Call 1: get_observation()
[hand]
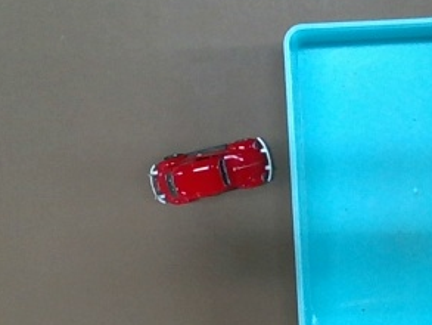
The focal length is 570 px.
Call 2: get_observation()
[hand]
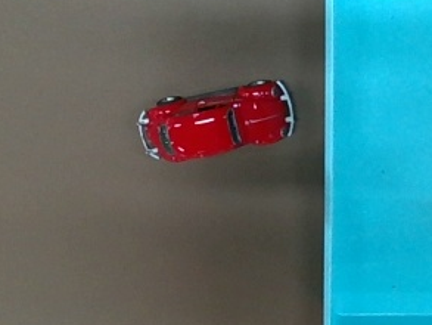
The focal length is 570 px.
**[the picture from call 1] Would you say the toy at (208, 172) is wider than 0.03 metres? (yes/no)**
Yes.

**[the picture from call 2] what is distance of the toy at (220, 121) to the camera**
About 0.404 metres.

